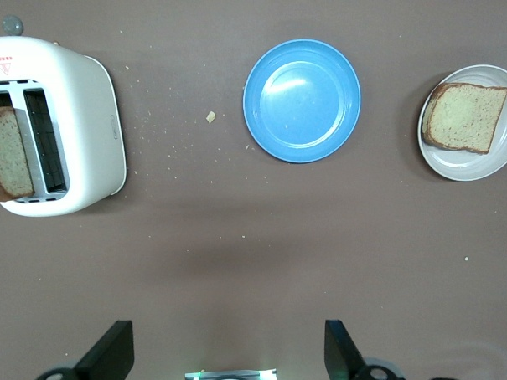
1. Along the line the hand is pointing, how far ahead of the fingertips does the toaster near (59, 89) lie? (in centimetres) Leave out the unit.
24.4
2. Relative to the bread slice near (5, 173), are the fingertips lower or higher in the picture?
lower
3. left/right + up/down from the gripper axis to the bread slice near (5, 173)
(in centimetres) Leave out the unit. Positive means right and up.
[-27.1, 7.9]
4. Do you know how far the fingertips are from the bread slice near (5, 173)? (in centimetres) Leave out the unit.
35.3
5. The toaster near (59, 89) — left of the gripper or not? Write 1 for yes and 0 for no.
1
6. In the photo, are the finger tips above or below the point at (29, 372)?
above
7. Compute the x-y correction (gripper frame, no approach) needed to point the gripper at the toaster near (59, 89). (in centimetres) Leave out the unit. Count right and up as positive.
[-22.4, 18.1]
